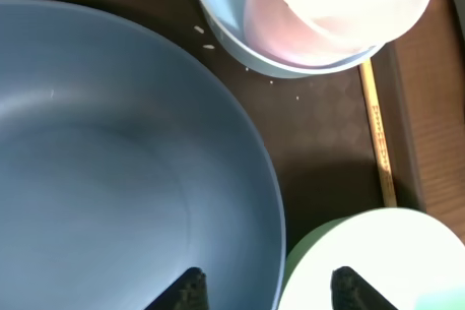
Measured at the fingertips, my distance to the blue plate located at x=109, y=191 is 122 mm.
